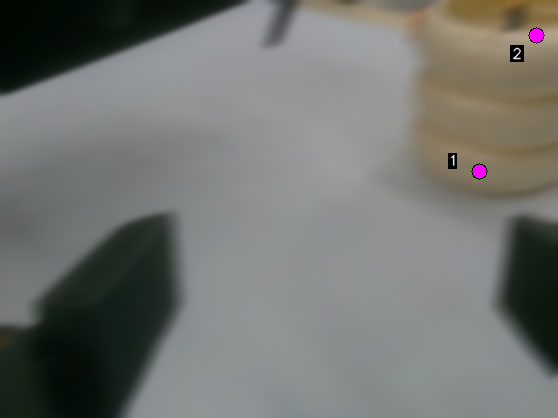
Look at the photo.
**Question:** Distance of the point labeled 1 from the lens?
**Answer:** Approx. 253 millimetres

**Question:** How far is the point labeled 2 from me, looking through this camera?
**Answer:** Approx. 204 millimetres

